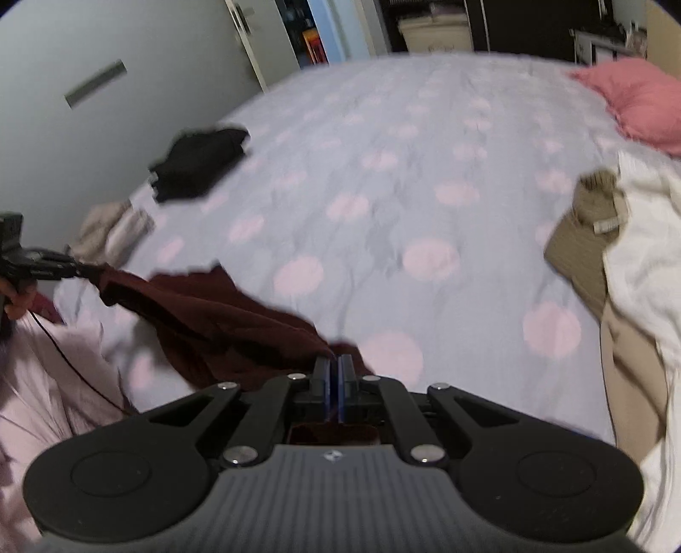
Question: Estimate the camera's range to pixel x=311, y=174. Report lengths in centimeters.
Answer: 62.7 centimetres

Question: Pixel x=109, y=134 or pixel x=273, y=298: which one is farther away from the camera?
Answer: Pixel x=109, y=134

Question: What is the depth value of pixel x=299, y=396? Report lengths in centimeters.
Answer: 9.4 centimetres

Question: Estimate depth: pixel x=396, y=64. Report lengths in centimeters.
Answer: 114.8 centimetres

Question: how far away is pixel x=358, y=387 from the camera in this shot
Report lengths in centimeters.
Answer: 10.1 centimetres

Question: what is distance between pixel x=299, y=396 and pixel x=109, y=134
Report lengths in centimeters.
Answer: 201.3 centimetres

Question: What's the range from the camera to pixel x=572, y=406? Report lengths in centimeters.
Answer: 23.1 centimetres

